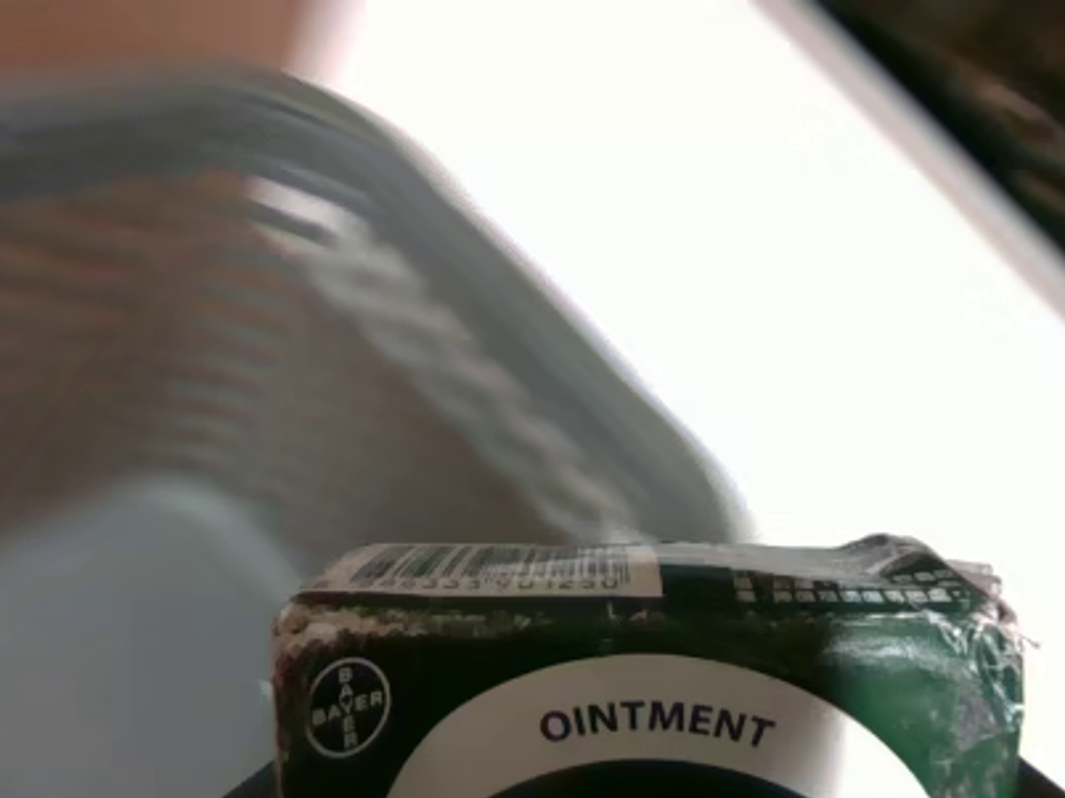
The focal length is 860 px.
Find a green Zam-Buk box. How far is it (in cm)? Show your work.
Location: (647, 751)
Edge pixels: (279, 744), (1015, 744)
Apparent size = 1015 - 279 = 736 px
Real size ~ 5.5 cm
Depth = focal length * real size / apparent size = 860 * 5.5 / 736 = 6.4 cm
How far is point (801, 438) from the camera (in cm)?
53.2
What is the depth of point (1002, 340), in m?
0.444
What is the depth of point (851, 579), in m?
0.068
